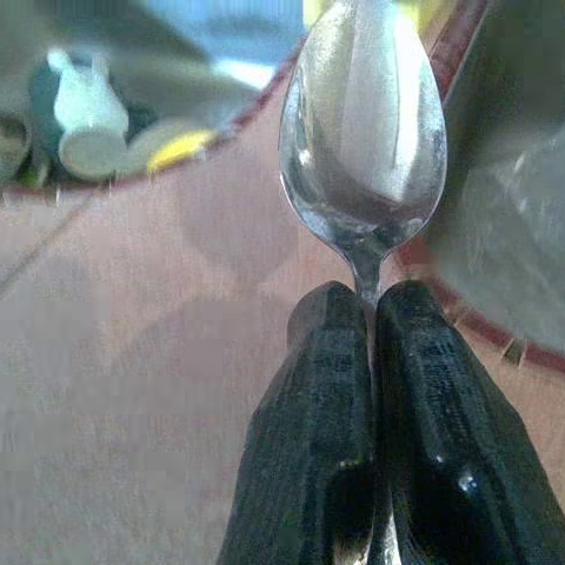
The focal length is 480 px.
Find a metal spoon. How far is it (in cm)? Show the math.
Location: (361, 124)
Edge pixels: (279, 153), (446, 153)
Span in pixels = 446 - 279 = 167 px
Actual span ~ 4.1 cm
Depth = focal length * actual span / span in pixels = 480 * 4.1 / 167 = 11.8 cm
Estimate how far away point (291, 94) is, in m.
0.115
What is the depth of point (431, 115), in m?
0.117
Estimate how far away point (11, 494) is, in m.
0.125
